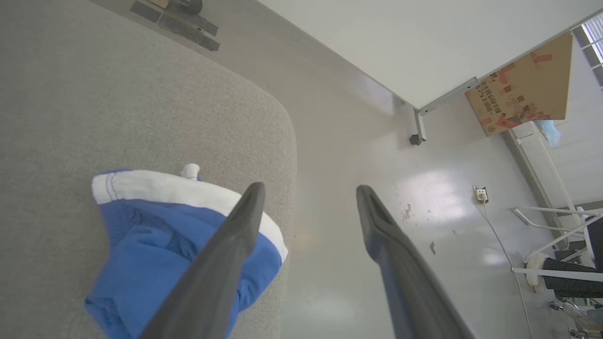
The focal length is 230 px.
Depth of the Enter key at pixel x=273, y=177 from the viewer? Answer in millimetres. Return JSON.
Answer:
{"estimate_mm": null}
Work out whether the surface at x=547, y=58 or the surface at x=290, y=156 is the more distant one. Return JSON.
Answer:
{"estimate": "surface at x=547, y=58"}
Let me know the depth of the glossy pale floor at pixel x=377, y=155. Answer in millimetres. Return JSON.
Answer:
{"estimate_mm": 1110}
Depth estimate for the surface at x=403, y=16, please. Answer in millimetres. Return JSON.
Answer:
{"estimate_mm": 825}
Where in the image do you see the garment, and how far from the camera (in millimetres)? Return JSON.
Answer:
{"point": [145, 245], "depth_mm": 160}
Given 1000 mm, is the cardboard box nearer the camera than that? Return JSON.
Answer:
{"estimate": false}
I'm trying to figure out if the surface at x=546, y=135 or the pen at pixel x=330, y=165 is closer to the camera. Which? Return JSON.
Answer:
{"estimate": null}
